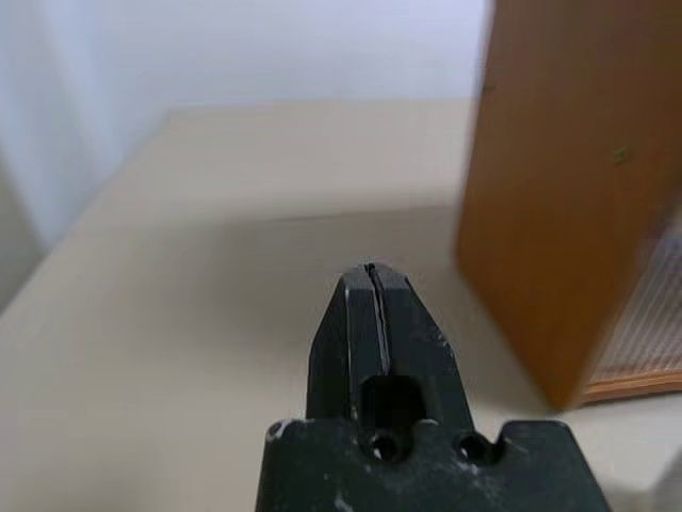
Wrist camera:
Prompt: Depth to the spot at <370, 408>, please. Measure in centimetres.
Response: 6.9

Prompt: Can you tell how much farther the camera is from the spot at <552, 408> than from the spot at <392, 378> (centimetres)?
Response: 15.5

Prompt: From the camera, how far is the spot at <387, 367> (centimetres)?
Response: 7.1

